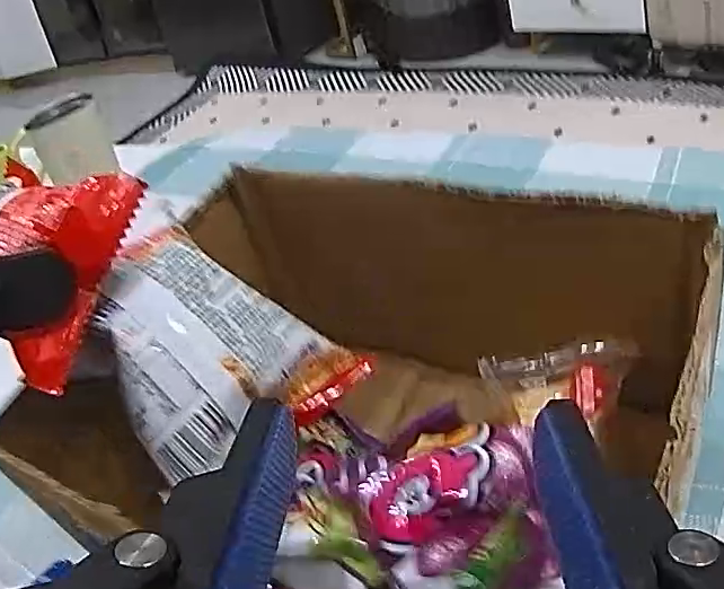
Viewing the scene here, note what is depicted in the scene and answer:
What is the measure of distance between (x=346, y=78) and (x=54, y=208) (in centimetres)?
223.0

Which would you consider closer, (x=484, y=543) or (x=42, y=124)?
(x=484, y=543)

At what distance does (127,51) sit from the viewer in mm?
3395

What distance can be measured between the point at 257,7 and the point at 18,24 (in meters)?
1.849

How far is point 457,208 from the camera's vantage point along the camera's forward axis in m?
0.278

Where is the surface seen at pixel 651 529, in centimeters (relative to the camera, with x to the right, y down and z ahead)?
(3.7, 3.1, 8.0)

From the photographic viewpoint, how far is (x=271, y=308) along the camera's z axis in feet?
0.871

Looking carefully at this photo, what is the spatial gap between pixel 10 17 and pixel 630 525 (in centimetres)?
426.3

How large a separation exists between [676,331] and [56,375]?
234mm

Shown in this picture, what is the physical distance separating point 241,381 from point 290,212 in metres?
0.114

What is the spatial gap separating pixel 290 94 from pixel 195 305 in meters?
2.226

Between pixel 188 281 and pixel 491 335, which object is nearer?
pixel 188 281

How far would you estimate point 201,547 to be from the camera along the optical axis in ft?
0.266

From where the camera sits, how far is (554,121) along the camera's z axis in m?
1.689

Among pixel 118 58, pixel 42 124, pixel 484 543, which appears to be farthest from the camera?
pixel 118 58

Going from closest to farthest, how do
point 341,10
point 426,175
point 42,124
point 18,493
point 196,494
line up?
1. point 196,494
2. point 18,493
3. point 426,175
4. point 42,124
5. point 341,10

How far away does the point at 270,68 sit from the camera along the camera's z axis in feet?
8.734

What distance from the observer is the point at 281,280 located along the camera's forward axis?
0.364m

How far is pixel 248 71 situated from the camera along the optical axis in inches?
107.49

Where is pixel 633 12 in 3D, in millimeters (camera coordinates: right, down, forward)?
(797, -828, 1816)

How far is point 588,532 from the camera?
0.084 meters

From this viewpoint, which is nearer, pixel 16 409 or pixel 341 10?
pixel 16 409

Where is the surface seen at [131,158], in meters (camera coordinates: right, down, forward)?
(-0.276, -0.158, 0.782)
